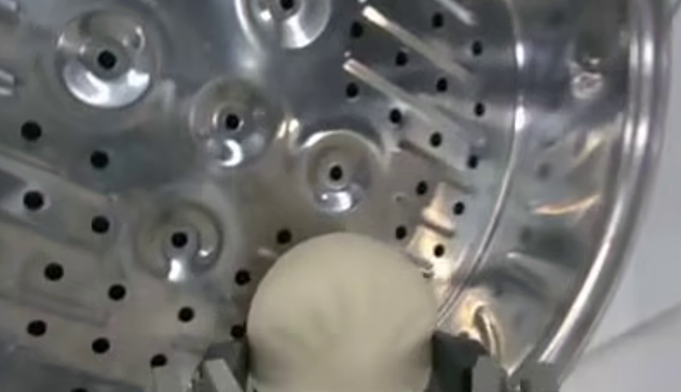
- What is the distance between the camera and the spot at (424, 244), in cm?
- 26.8 cm
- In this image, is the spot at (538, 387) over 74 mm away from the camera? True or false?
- true
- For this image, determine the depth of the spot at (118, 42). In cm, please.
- 20.2 cm
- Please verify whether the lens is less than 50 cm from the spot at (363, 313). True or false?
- true
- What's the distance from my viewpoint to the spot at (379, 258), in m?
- 0.231 m
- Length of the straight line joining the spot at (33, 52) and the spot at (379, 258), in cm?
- 14.7 cm
